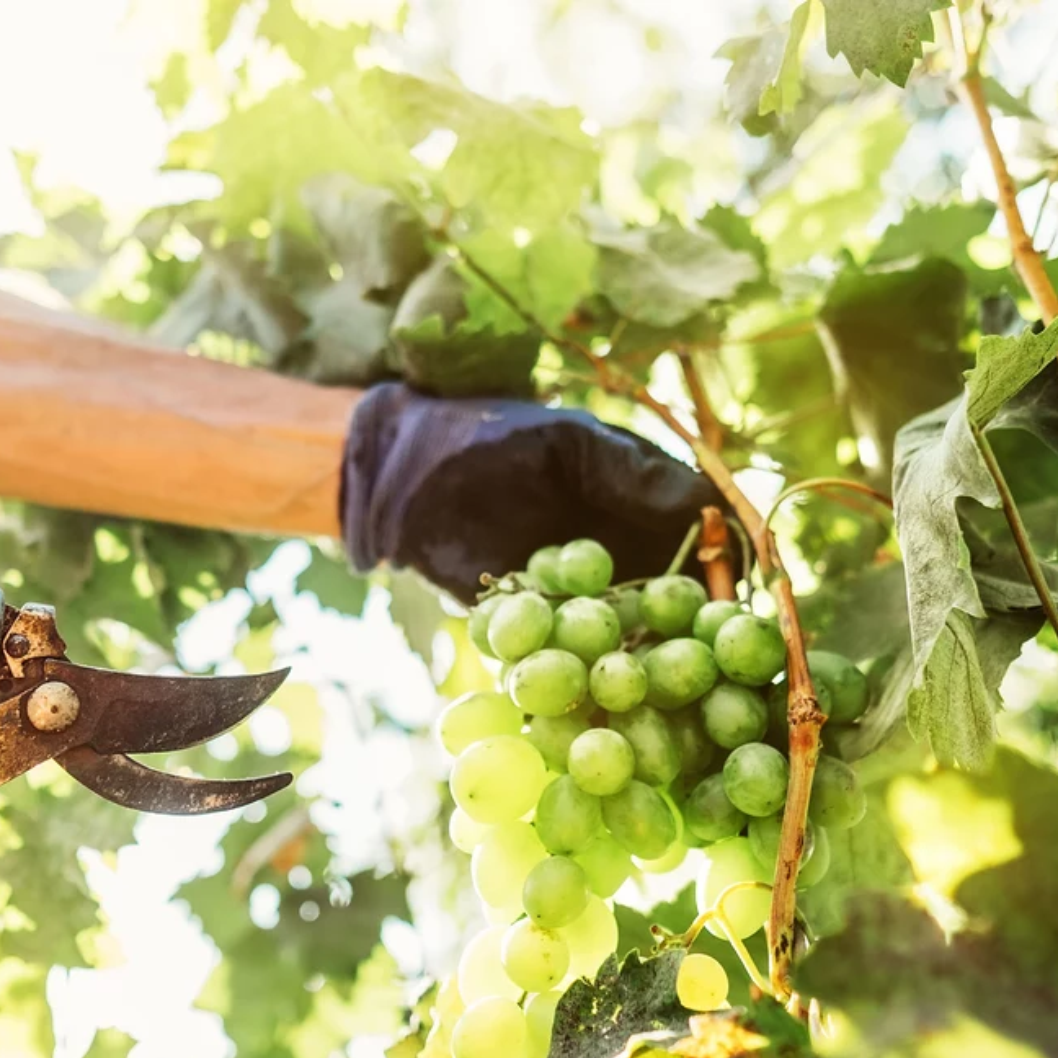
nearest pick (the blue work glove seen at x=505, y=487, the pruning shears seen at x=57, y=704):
pruning shears
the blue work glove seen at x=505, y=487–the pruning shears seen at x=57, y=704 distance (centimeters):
22.4
